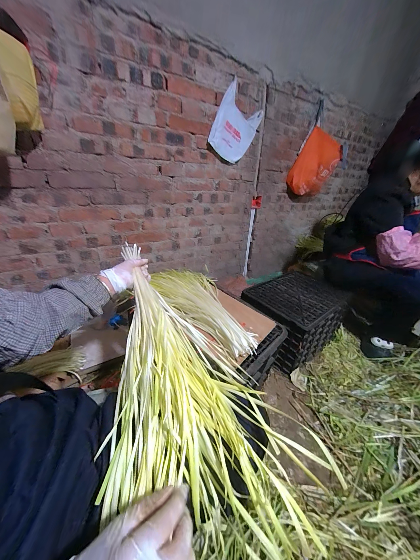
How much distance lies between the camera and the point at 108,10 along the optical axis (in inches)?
26.09

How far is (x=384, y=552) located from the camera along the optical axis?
1.493 feet

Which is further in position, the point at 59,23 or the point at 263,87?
the point at 263,87

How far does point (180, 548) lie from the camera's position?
186mm

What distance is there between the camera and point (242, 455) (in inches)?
11.37

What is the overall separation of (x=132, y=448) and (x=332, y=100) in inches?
91.54

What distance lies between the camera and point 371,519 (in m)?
0.500

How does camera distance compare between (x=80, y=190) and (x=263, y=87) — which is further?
(x=263, y=87)

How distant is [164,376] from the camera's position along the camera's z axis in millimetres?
380

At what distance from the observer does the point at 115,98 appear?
0.792 metres

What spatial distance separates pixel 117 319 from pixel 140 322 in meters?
0.679

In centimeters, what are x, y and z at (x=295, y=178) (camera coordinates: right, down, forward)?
(62.0, -73.5, 145.1)

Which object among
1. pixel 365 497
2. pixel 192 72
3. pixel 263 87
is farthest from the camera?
pixel 263 87

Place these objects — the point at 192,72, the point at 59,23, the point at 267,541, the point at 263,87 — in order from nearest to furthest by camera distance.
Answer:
the point at 267,541 → the point at 59,23 → the point at 192,72 → the point at 263,87

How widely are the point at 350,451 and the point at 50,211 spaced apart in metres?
1.385

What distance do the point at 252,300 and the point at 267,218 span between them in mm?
861

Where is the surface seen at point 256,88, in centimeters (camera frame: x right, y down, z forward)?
(27.7, -114.3, 119.0)

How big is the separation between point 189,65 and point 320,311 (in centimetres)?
124.1

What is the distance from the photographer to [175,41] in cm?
83.6

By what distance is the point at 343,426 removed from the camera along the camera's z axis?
2.271 feet

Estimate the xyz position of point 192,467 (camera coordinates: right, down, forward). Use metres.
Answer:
(-0.026, 0.275, 0.293)

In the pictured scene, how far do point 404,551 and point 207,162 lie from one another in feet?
4.876

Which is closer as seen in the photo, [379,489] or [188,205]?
[379,489]
